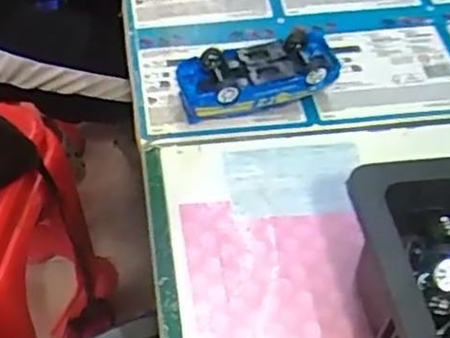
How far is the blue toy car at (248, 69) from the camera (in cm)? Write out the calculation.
Edge pixels: (179, 95), (338, 59)
Real span ≈ 14.1 cm
Span in pixels = √((338 - 179)² + (95 - 59)²) = 163 px
Focal length ≈ 640 px
Distance from the camera = focal length × real span / span in pixels = 640 × 14.1 / 163 = 55.4 cm
